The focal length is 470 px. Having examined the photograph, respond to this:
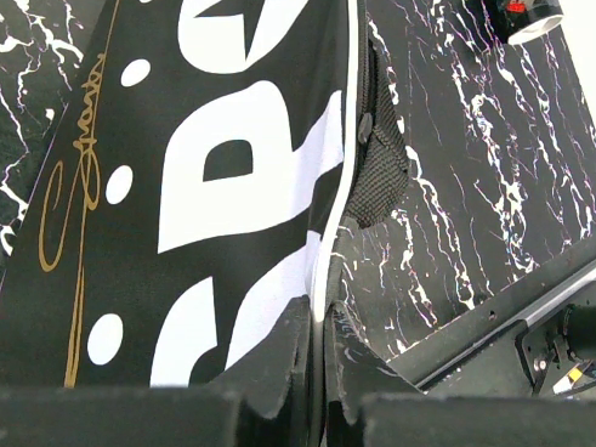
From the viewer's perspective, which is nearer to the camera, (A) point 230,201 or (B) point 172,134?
(A) point 230,201

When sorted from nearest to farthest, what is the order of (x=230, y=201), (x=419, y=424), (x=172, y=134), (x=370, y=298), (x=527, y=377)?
(x=419, y=424)
(x=230, y=201)
(x=172, y=134)
(x=370, y=298)
(x=527, y=377)

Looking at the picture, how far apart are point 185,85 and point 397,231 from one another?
0.904 feet

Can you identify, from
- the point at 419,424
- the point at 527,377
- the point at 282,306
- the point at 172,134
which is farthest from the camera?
the point at 527,377

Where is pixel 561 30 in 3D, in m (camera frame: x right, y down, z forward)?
(0.386, -0.282, 0.682)

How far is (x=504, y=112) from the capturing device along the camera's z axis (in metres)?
0.57

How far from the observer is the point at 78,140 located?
275 mm

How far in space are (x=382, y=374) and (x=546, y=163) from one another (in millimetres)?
608

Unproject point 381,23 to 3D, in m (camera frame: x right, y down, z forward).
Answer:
(0.086, -0.204, 0.487)

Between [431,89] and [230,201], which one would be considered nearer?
[230,201]

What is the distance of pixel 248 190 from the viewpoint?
17.3 cm

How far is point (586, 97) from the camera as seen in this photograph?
68.4 cm

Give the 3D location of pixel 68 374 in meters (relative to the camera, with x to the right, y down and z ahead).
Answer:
(-0.101, 0.066, 0.208)

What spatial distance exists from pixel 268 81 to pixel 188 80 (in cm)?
5.2

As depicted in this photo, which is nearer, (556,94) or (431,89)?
(431,89)

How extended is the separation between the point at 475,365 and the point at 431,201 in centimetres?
17.1

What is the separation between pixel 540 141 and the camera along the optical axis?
1.966ft

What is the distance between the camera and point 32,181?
0.30 metres

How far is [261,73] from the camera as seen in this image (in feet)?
0.63

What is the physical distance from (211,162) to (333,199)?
75 mm

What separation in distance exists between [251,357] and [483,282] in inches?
17.82

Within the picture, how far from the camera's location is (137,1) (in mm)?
293

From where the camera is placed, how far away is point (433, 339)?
446mm
